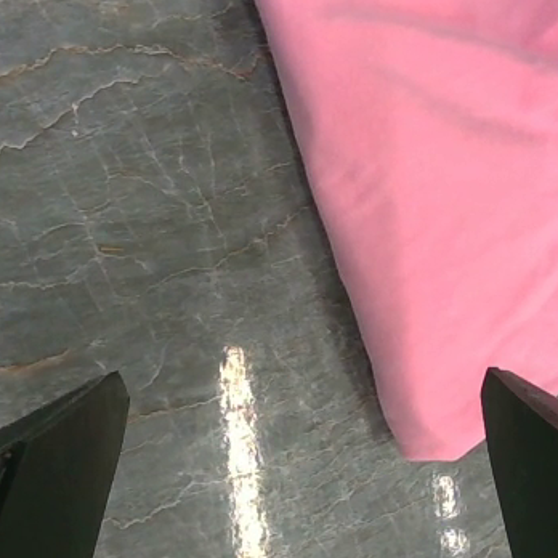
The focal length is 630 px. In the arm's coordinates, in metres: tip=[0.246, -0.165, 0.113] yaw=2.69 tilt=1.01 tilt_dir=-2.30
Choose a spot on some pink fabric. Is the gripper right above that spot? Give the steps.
Pink fabric: at (533, 183)
Spot straight below the gripper: (198, 376)
Offset right in the image: about 0.128 m
Offset up in the image: about 0.079 m
Image right, in the arm's axes = (cos(yaw), sin(yaw)) = (cos(2.69), sin(2.69)) = (-0.900, 0.436)
Image up, in the arm's axes = (-sin(yaw), cos(yaw)) = (-0.436, -0.900)
Move = offset right * image right + offset up * image up = 0.128 * (-0.900, 0.436) + 0.079 * (-0.436, -0.900) = (-0.150, -0.015) m
New position = tip + move = (0.246, -0.165) + (-0.150, -0.015) = (0.096, -0.180) m
Distance to move = sqrt((-0.150)^2 + (-0.015)^2) = 0.151 m
Lined up (within 0.02 m)? 0.151 >= 0.02, so no
